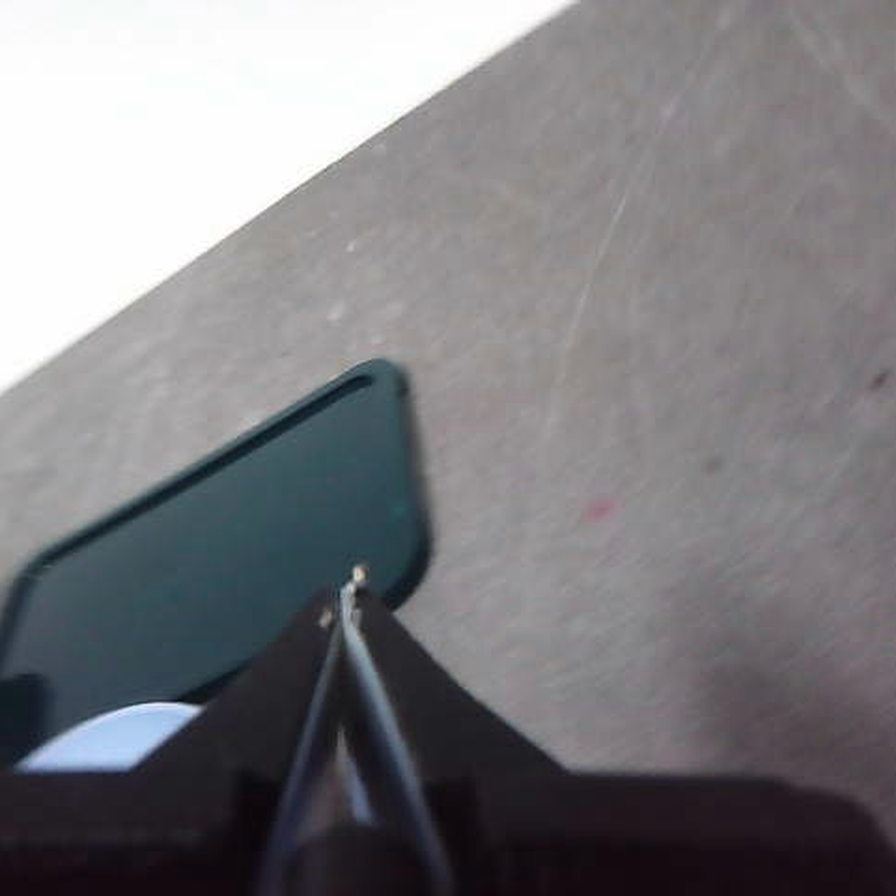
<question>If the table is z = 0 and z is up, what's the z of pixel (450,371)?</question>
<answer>0.0 cm</answer>
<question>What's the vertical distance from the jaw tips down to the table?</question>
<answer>12.1 cm</answer>
